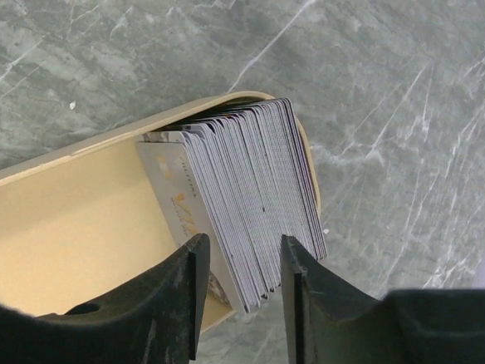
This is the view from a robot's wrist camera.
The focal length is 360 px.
Verify: TCP axis passes within 0.04 m of the tan tray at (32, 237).
Answer: No.
How far is the tan tray beyond where the jaws currently end, along the gripper axis? Tell me briefly.
Answer: 0.008 m in the pointing direction.
